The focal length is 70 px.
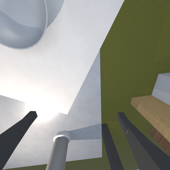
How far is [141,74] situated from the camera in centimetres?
106.8

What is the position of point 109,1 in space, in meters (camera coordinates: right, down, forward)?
(0.060, -0.206, 0.167)

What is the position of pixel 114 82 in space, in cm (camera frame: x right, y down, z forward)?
(48.0, -4.7, 109.6)

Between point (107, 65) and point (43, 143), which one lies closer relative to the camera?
point (43, 143)

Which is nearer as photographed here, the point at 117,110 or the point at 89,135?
the point at 89,135

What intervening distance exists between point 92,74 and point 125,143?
8.345 feet

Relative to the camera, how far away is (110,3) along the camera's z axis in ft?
0.55

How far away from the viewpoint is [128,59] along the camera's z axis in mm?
961

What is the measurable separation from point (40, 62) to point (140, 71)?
1.30m

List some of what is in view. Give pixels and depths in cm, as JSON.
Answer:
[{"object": "bowl", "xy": [22, 23], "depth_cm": 17.3}]

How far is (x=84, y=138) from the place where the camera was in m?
0.39

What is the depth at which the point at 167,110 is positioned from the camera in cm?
91.2

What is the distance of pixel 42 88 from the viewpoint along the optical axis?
0.25m

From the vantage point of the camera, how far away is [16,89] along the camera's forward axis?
249mm

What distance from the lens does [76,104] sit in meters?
0.29

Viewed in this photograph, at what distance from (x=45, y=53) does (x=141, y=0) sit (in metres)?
1.21

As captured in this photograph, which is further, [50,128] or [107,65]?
[107,65]

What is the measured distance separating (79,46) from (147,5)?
1165 millimetres
